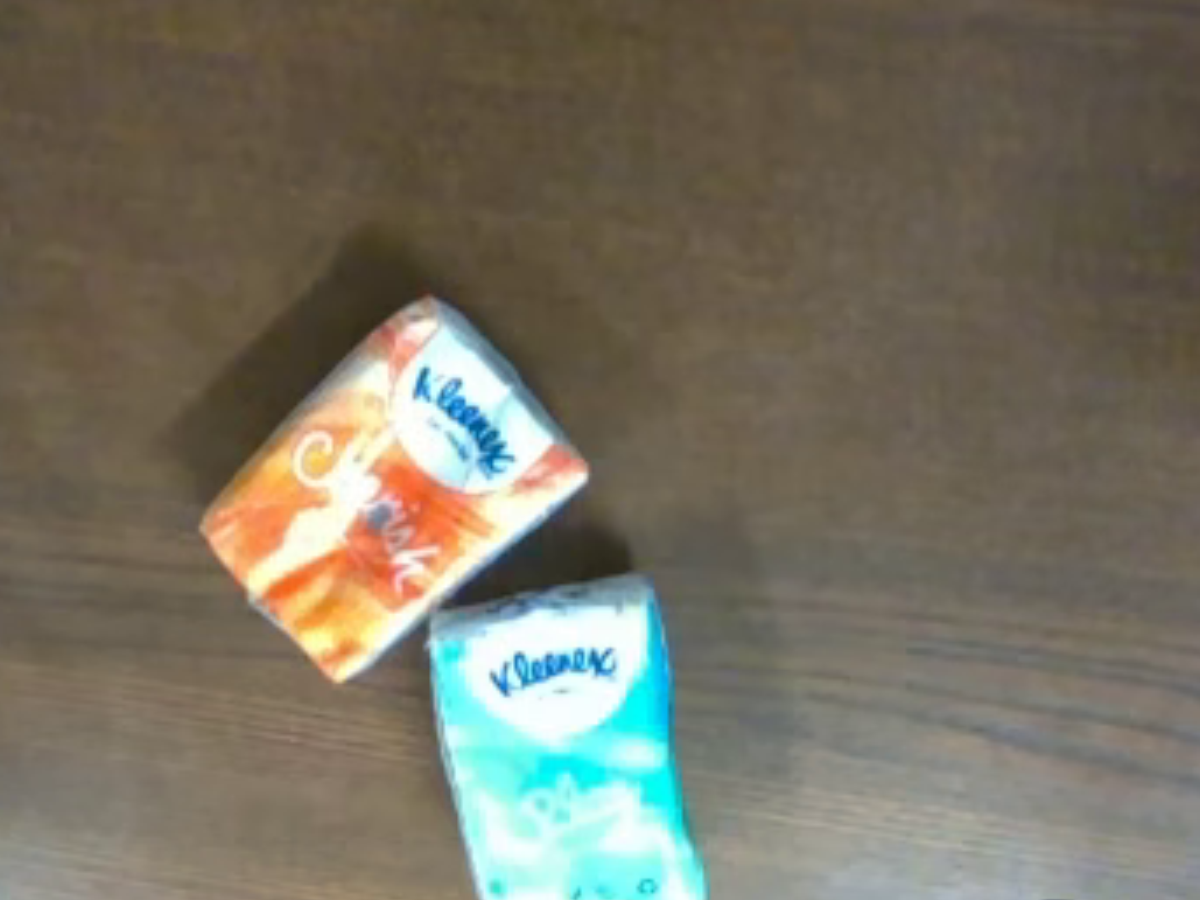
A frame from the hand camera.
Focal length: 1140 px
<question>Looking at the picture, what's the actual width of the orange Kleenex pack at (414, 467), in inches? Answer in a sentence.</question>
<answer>Side to side, the width of the orange Kleenex pack at (414, 467) is about 2.1 inches.</answer>
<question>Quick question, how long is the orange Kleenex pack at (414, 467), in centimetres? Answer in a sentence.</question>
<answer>Tip to tip, the orange Kleenex pack at (414, 467) measures about 7.8 centimetres.</answer>
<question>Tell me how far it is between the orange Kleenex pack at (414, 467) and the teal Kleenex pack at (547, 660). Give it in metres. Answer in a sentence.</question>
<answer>The teal Kleenex pack at (547, 660) lies at a distance from the orange Kleenex pack at (414, 467) of about 0.052 metres.</answer>
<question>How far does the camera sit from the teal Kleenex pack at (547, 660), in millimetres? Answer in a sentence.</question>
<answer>The teal Kleenex pack at (547, 660) appears at a camera distance of 252 millimetres.</answer>
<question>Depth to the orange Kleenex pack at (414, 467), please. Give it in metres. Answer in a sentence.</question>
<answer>Along the camera's viewing axis, the orange Kleenex pack at (414, 467) is 0.251 metres out.</answer>
